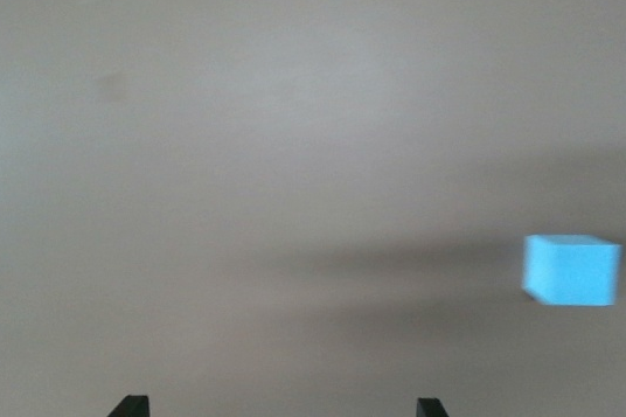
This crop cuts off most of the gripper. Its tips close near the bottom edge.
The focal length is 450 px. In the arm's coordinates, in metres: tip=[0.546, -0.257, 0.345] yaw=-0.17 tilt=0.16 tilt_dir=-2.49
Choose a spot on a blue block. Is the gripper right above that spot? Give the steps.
Blue block: pixel (570, 270)
Going straight down, the gripper lands at: (337, 227)
Gap right in the image ≈ 0.228 m
Gap up in the image ≈ -0.033 m
Image right, in the arm's axes = (cos(yaw), sin(yaw)) = (cos(-0.17), sin(-0.17)) = (0.986, -0.169)
Image up, in the arm's axes = (-sin(yaw), cos(yaw)) = (0.169, 0.986)
Move = gap right · image right + gap up · image up = 0.228 · (0.986, -0.169) + (-0.033) · (0.169, 0.986) = (0.219, -0.071) m
New position = tip + move = (0.546, -0.257) + (0.219, -0.071) = (0.765, -0.328) m
Length of the move = √(0.219² + (-0.071)²) = 0.230 m
Lined up (within 0.02 m)? 0.230 ≥ 0.02, so no
